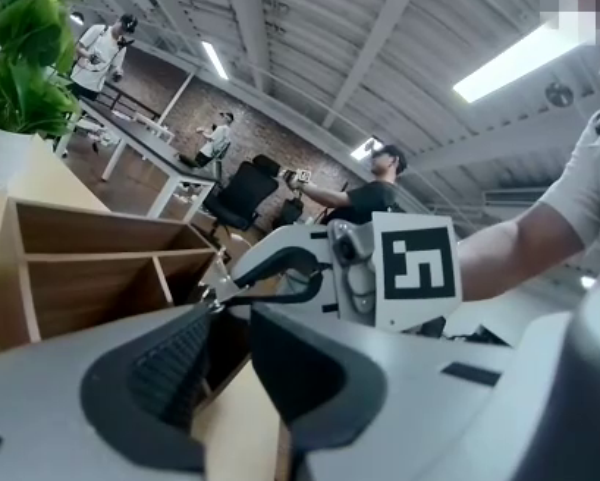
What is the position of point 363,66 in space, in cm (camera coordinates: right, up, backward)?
(82.0, 184.4, -205.0)

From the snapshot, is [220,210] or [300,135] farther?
[300,135]

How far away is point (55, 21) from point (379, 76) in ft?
10.587

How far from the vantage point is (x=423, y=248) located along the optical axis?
176 millimetres

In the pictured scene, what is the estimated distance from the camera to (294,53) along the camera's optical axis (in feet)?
8.838

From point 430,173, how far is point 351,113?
5.807 feet

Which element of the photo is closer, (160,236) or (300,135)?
(160,236)

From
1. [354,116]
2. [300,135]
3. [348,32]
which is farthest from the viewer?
[300,135]

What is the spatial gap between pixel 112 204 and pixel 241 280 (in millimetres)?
2107

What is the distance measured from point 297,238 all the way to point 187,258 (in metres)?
0.107

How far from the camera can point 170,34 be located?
9.506ft

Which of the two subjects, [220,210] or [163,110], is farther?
[163,110]

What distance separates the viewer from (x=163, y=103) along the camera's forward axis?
3686 millimetres

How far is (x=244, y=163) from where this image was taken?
7.614 feet

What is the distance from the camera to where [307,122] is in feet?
13.949

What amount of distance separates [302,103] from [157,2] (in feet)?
11.098

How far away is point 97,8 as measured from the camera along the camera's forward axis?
1.857 metres

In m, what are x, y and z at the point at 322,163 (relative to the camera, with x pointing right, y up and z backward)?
(0.514, 1.607, -4.619)

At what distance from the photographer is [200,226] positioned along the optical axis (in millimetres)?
2577

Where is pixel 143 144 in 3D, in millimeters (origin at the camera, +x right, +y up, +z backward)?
(-933, 568, -1025)

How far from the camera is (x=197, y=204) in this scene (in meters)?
1.811

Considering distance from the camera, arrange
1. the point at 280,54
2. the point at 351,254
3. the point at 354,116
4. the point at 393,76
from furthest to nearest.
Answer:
the point at 354,116
the point at 280,54
the point at 393,76
the point at 351,254

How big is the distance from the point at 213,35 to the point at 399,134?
3.920 m
